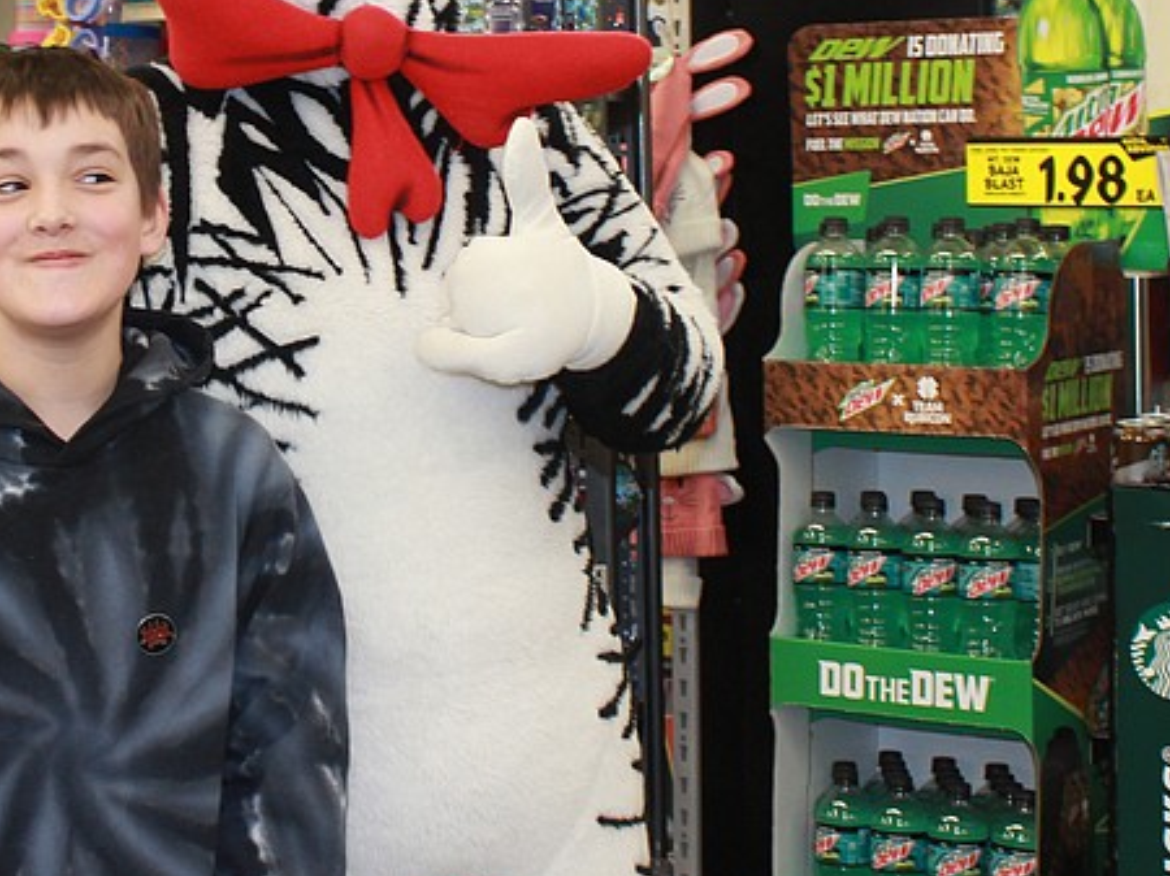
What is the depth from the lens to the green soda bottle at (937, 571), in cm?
311.7
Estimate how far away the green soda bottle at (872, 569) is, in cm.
317.0
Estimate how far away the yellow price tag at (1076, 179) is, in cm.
321.9
